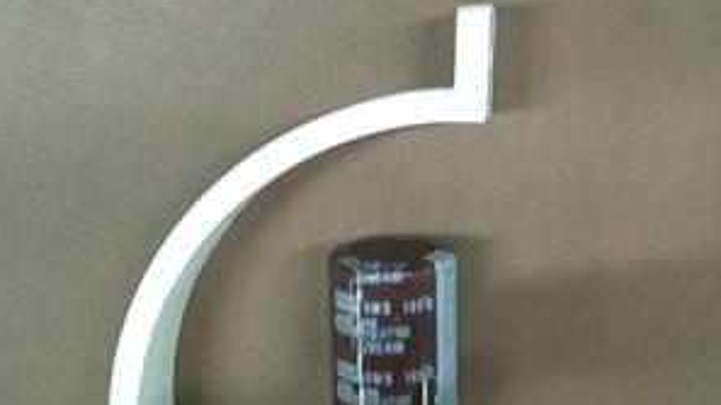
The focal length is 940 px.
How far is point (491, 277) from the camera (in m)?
0.23
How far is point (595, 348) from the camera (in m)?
0.24
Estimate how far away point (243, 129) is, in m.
0.23
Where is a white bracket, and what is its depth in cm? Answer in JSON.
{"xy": [173, 282], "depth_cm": 21.0}
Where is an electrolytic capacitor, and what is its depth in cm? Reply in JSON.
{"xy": [392, 352], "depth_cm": 20.8}
